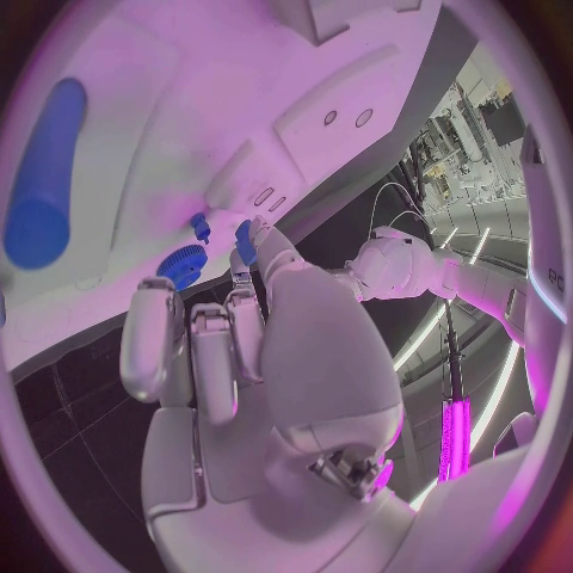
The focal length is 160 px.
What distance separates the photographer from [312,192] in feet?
0.82

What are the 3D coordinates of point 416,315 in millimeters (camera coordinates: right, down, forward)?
(1133, 200, 1059)

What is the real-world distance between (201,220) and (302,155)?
0.10m

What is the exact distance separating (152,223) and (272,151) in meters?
0.10

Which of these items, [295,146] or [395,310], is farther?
[395,310]

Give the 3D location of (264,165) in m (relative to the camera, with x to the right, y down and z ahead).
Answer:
(-0.013, -0.078, 0.116)

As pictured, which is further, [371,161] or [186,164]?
[371,161]

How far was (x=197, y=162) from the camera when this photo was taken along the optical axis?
0.08 m

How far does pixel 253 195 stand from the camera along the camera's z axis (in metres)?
0.14

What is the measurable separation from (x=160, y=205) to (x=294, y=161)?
11.3cm

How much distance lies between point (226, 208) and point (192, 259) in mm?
64

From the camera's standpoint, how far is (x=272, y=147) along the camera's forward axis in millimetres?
108

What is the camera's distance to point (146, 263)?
0.390 feet

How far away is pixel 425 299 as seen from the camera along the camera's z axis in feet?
3.42

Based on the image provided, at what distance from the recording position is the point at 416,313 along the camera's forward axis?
1.06m

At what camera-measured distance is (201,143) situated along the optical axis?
0.07m

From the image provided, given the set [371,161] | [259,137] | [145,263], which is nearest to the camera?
[259,137]

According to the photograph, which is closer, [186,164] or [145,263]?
[186,164]

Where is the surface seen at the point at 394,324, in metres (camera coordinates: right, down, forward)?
(0.880, 0.237, 1.051)

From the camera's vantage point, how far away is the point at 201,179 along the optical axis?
0.09 m

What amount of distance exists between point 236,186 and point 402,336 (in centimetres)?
145.6

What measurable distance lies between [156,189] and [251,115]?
0.07 meters

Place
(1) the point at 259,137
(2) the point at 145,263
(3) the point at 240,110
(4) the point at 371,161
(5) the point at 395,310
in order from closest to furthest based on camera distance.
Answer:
(3) the point at 240,110 → (1) the point at 259,137 → (2) the point at 145,263 → (4) the point at 371,161 → (5) the point at 395,310
